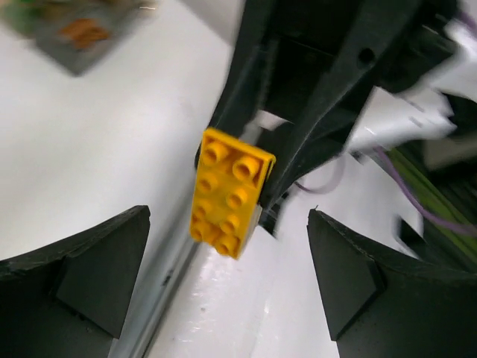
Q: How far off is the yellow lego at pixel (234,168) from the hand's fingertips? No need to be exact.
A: 4 cm
